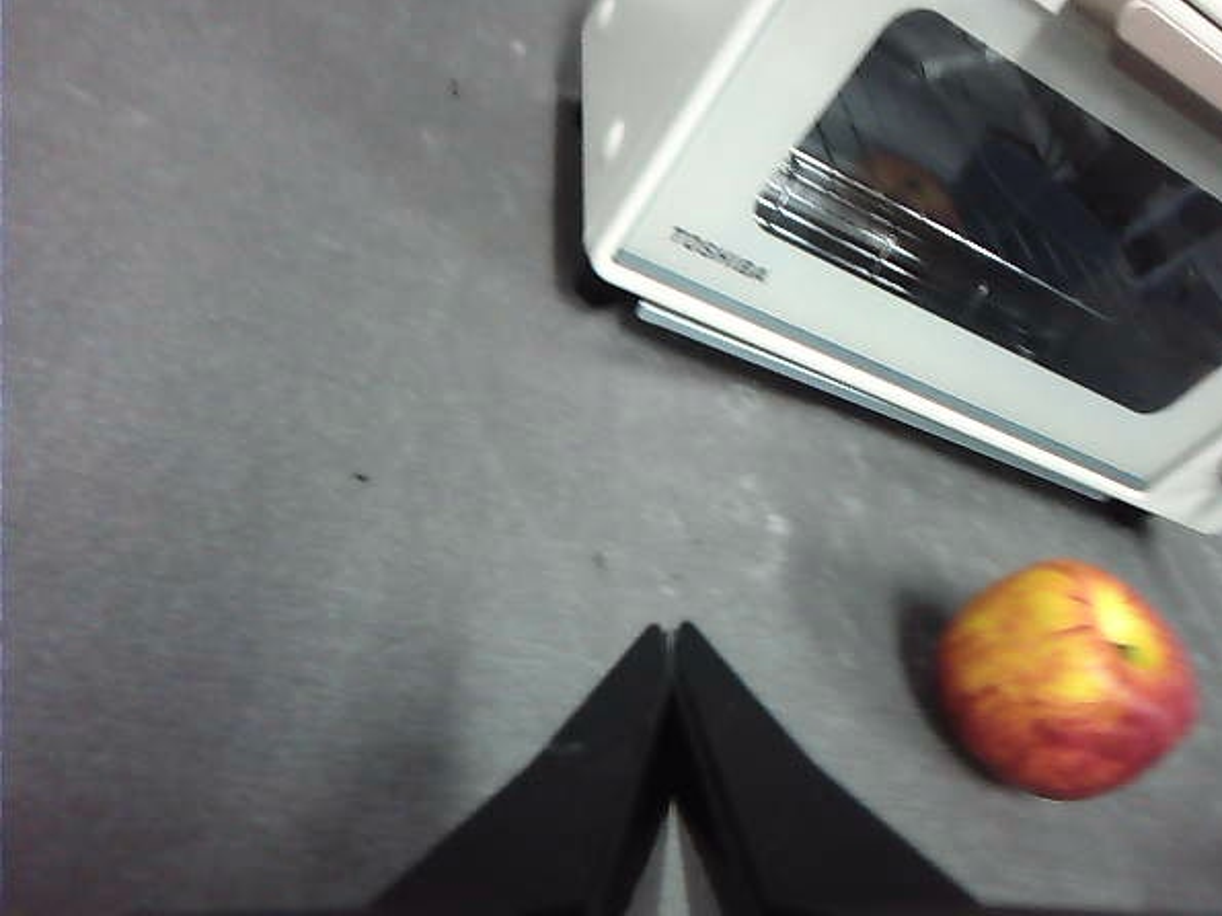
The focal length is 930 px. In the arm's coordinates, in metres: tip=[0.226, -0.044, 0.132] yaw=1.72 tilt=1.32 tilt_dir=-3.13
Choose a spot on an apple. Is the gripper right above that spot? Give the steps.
Apple: at (1066, 680)
Spot straight below the gripper: below the image
Error right in the image ~ 0.169 m
Error up in the image ~ 0.099 m
Image right, in the arm's axes = (cos(yaw), sin(yaw)) = (cos(1.72), sin(1.72)) = (-0.149, 0.989)
Image up, in the arm's axes = (-sin(yaw), cos(yaw)) = (-0.989, -0.149)
Move = error right * image right + error up * image up = 0.169 * (-0.149, 0.989) + 0.099 * (-0.989, -0.149) = (-0.123, 0.152) m
New position = tip + move = (0.226, -0.044) + (-0.123, 0.152) = (0.103, 0.108) m
Length of the move = sqrt((-0.123)**2 + 0.152**2) = 0.196 m
Lined up (within 0.02 m)? 0.196 >= 0.02, so no
